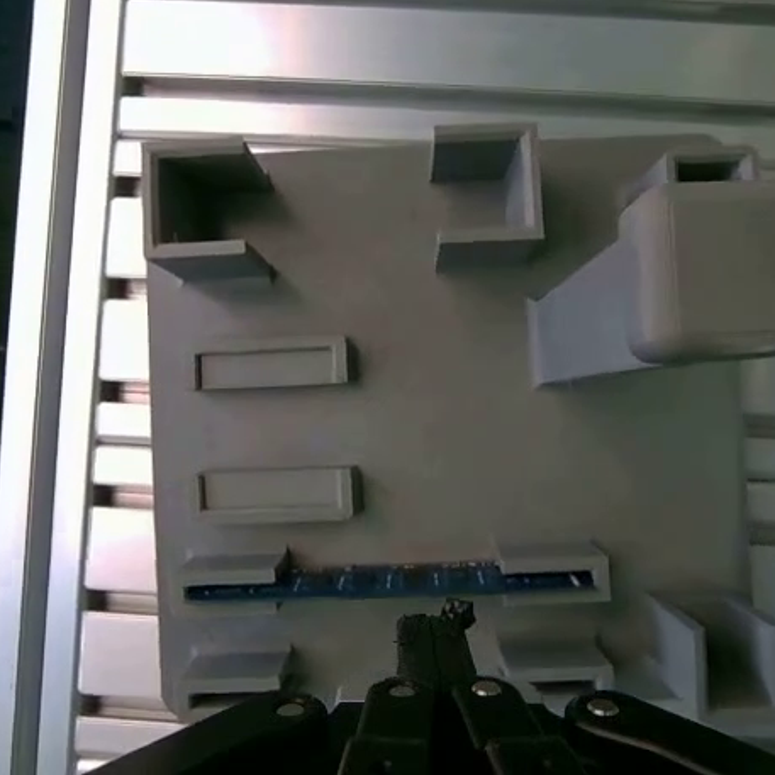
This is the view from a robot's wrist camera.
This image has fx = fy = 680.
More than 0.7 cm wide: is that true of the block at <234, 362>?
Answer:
yes
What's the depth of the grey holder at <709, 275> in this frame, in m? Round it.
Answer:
Estimated at 0.11 m.
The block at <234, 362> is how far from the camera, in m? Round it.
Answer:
0.24 m.
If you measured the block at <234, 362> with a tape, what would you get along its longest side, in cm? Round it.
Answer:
close to 5 cm
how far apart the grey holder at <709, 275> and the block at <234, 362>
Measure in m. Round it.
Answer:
About 0.17 m.
